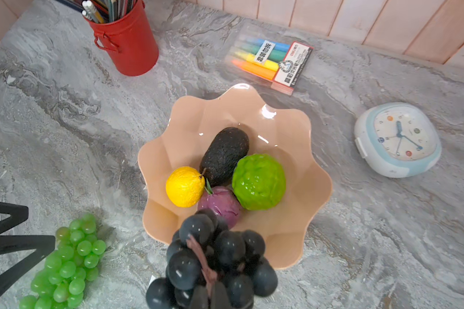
Would the centre of the photo get closer to the white clock if the white clock were nudged slightly rightward?
Options: no | yes
no
Want the white clock closer to the image centre? Push it from which side, left or right?
Options: right | left
right
